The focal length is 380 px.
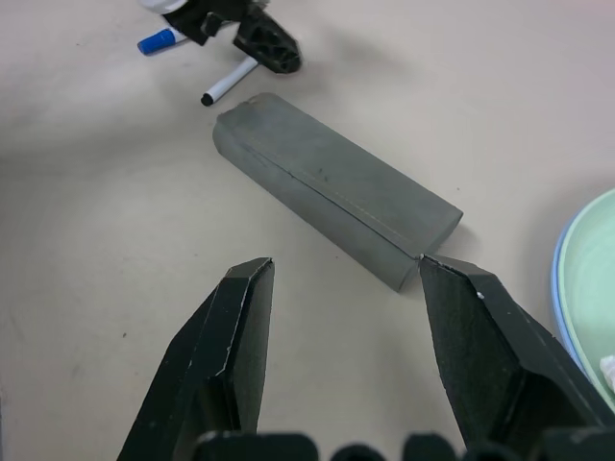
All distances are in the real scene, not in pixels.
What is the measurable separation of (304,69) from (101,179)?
0.557 feet

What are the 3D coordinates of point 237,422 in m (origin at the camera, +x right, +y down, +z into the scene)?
(-0.012, 0.034, 0.067)

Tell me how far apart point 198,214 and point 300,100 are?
0.390 feet

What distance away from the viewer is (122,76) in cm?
28.4

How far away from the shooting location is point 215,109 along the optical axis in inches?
10.53

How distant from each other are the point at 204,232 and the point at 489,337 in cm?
17.1

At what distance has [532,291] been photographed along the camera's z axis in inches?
7.62

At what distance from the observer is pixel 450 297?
0.083 m

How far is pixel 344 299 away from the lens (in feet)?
0.625

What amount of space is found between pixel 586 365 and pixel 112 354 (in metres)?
0.198

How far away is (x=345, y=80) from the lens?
0.952 feet

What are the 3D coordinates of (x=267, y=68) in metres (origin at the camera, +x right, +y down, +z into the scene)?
(-0.027, -0.127, 0.296)

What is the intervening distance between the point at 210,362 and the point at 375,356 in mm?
125

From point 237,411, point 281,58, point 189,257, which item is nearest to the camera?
point 237,411

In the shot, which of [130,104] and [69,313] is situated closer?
[69,313]

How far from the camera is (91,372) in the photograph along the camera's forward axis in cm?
16.9

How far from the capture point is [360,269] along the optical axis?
202 millimetres

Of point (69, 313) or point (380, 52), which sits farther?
point (380, 52)

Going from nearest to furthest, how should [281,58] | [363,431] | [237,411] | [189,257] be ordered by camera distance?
1. [237,411]
2. [363,431]
3. [189,257]
4. [281,58]

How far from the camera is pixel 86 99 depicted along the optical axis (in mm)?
268

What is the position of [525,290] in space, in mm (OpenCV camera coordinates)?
(115, 31, 194)

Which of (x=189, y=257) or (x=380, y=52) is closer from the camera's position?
(x=189, y=257)

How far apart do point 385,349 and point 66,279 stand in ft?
0.534
